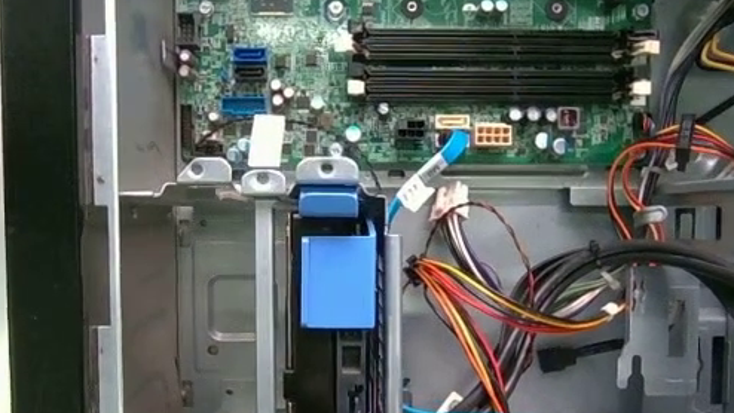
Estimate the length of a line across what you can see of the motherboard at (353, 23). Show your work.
Real size ~ 24.4 cm
Edges: (177, 23), (650, 23)
Size in pixels = 650 - 177 = 473 px
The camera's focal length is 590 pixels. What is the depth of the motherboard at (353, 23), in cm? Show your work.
Distance from the camera = focal length * real size / size in pixels = 590 * 24.4 / 473 = 30.4 cm
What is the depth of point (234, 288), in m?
0.323
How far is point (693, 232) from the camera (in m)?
0.282
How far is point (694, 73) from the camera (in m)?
0.316
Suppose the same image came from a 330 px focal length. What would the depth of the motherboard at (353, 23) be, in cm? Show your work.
Distance from the camera = focal length * real size / size in pixels = 330 * 24.4 / 473 = 17.0 cm
